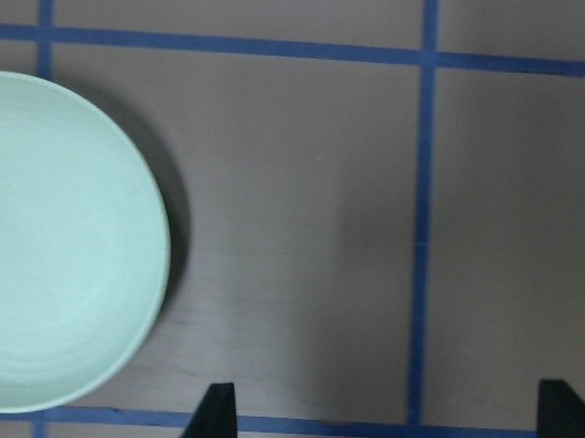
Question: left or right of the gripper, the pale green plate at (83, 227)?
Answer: For the pale green plate at (83, 227), it's left.

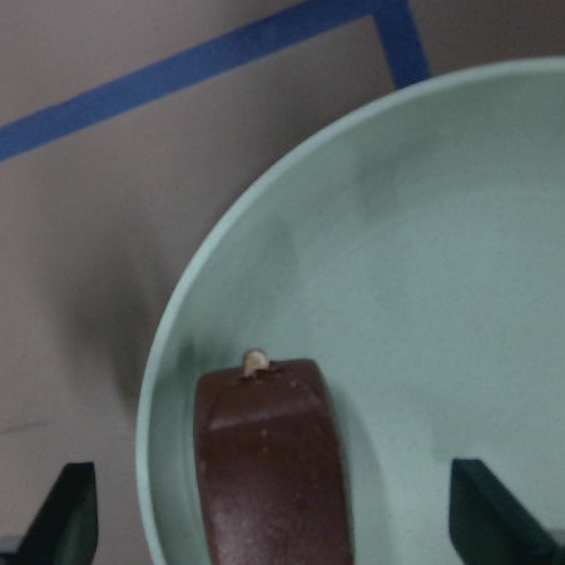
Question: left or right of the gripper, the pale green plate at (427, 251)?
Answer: For the pale green plate at (427, 251), it's right.

